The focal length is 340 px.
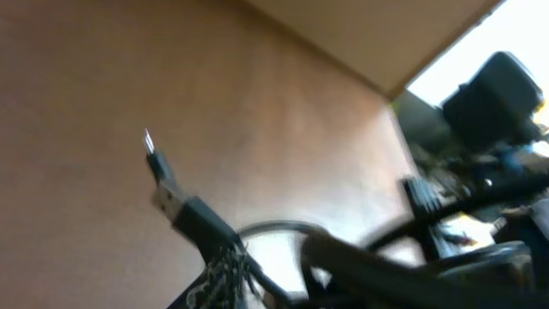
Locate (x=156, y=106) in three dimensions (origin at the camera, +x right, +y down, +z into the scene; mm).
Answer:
(-131, -54, 389)

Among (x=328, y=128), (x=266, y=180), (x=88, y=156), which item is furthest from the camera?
(x=328, y=128)

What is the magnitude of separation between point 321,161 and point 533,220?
273mm

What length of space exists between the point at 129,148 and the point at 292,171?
0.202m

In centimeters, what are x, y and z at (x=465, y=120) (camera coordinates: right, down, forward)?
(128.1, -23.0, 221.8)

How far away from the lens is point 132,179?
317 mm

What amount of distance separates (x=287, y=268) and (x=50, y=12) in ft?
1.247

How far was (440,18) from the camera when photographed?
2.471 feet

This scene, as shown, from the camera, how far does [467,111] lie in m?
2.202

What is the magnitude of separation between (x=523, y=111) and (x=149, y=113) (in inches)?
88.94

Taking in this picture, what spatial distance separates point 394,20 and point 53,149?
0.716 meters

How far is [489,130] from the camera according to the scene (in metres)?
2.103

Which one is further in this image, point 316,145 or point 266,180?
point 316,145

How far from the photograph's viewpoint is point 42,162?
0.282 meters

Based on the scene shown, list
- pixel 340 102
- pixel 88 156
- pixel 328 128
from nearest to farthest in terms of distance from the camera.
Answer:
pixel 88 156, pixel 328 128, pixel 340 102

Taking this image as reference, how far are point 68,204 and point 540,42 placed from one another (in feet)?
9.659

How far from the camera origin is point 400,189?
59.1 cm

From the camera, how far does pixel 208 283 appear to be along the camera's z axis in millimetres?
75

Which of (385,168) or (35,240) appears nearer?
(35,240)

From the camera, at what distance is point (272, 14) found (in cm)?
75.4

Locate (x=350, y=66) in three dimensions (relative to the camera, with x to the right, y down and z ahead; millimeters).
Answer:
(190, -219, 840)

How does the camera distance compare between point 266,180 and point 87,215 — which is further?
point 266,180

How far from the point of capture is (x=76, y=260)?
0.252 m
